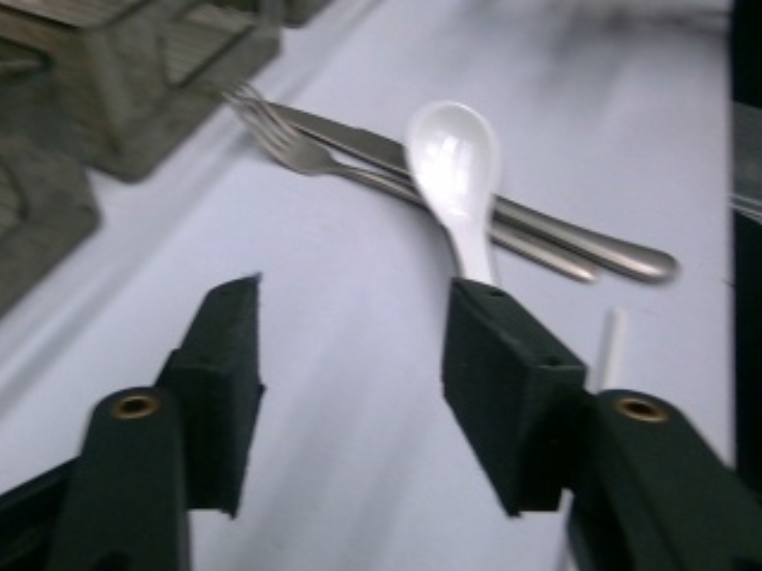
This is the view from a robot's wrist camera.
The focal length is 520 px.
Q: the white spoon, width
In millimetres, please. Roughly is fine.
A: About 33 millimeters, judging by the image.
